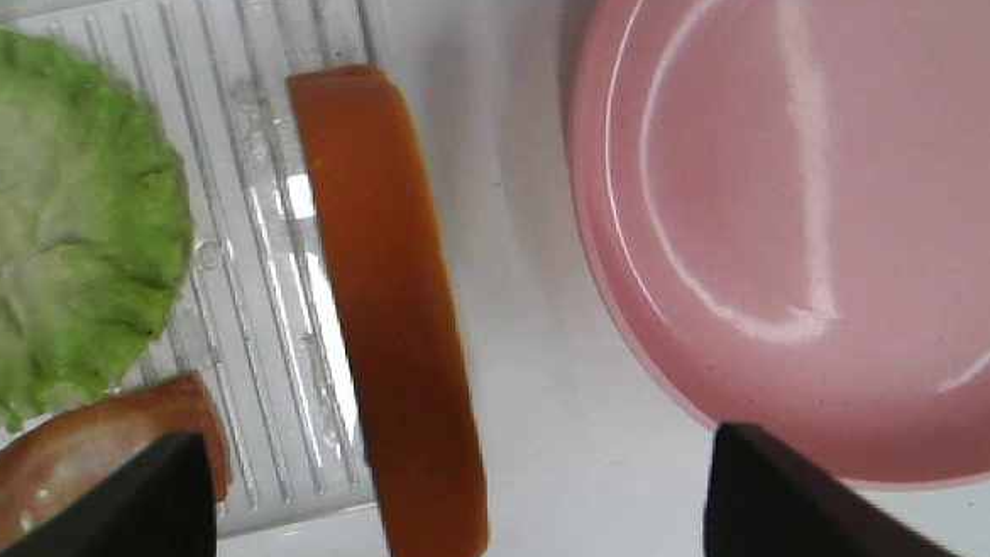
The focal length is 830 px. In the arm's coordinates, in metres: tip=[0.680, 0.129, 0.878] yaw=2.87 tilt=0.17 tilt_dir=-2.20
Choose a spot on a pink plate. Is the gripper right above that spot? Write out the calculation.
Pink plate: pixel (789, 88)
Spot straight below the gripper: (449, 445)
Offset right in the image ~ 0.111 m
Offset up in the image ~ 0.059 m
Image right, in the arm's axes = (cos(yaw), sin(yaw)) = (cos(2.87), sin(2.87)) = (-0.963, 0.268)
Image up, in the arm's axes = (-sin(yaw), cos(yaw)) = (-0.268, -0.963)
Move = offset right * image right + offset up * image up = 0.111 * (-0.963, 0.268) + 0.059 * (-0.268, -0.963) = (-0.123, -0.027) m
New position = tip + move = (0.680, 0.129) + (-0.123, -0.027) = (0.557, 0.102) m
Length of the move = sqrt((-0.123)**2 + (-0.027)**2) = 0.126 m
Lined up (within 0.02 m)? 0.126 >= 0.02, so no
